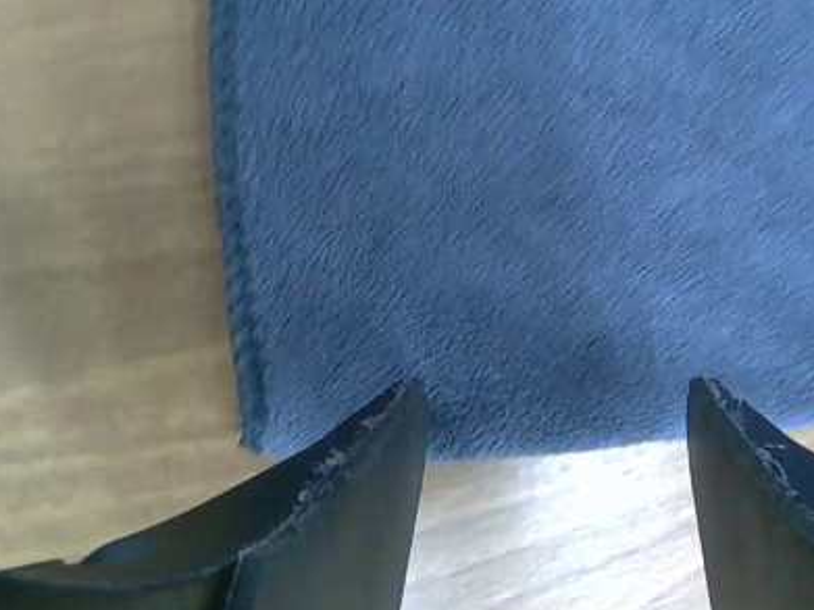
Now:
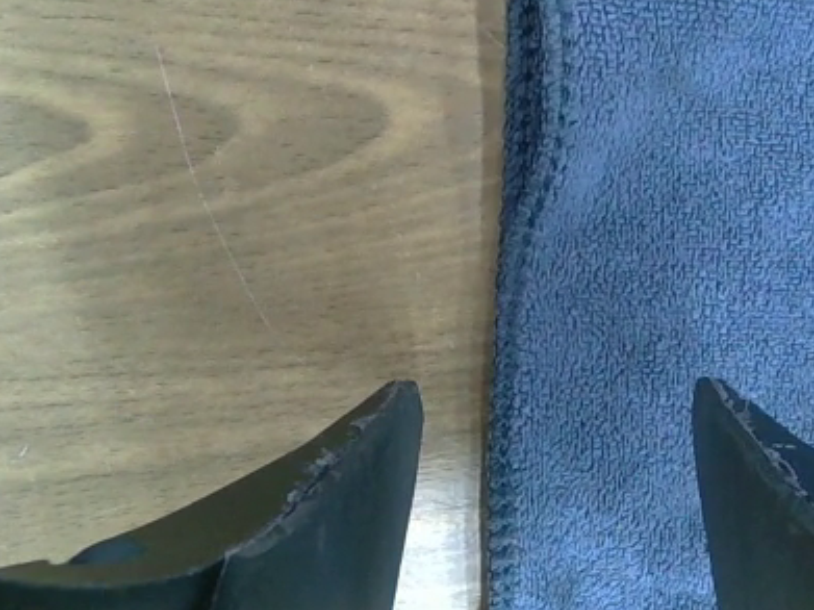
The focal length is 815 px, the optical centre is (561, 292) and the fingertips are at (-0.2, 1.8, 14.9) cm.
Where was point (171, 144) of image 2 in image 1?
out of view
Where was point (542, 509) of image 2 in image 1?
[286, 274]
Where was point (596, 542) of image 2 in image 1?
[358, 318]
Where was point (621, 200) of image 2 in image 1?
out of view
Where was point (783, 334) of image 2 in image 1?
[543, 87]
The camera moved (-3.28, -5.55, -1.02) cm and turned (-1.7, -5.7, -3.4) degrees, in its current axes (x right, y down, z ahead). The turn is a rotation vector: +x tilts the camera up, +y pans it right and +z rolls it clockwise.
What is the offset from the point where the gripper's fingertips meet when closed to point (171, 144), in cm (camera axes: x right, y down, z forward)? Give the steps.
Match in image 1: out of view, so can't triangulate
Depth ~ 13.9 cm
Right of the camera = (x - centre x) * depth / focal length = (171 - 561) * 13.9 / 815 = -6.7 cm
Down from the camera = (y - centre y) * depth / focal length = (144 - 292) * 13.9 / 815 = -2.5 cm
From the fingertips = (right, down, depth) - fingertips = (-6.7, -2.5, 13.9) - (-0.2, 1.8, 14.9) = (-6.5, -4.3, -1.0) cm
Would closing now pinch that exact spot? no
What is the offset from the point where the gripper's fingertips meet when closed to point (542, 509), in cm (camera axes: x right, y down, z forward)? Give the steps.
Match in image 1: (286, 274)
Lens distortion: small
With the camera's turn undone = (286, 274) rotated by (1.7, 5.7, 3.4) degrees = (376, 237)
Disparity in y = 237 - 509 = -272 px
Pixels from centre = 237 - 292 = -55 px
Depth = (focal length * move down - pixels from centre * move ahead) / disparity = (815 * (-5.55) - (-55) * (-1.02)) / (-272) = (-4523.25 - 56.1) / (-272) = -4579.35 / (-272) = 16.8 cm
Right of the camera = (x - centre x) * depth / focal length = (542 - 561) * 16.8 / 815 = -0.4 cm
Down from the camera = (y - centre y) * depth / focal length = (509 - 292) * 16.8 / 815 = 4.5 cm
From the fingertips = (right, down, depth) - fingertips = (-0.4, 4.5, 16.8) - (-0.2, 1.8, 14.9) = (-0.2, 2.7, 1.9) cm
Would closing now pinch that exact spot? no
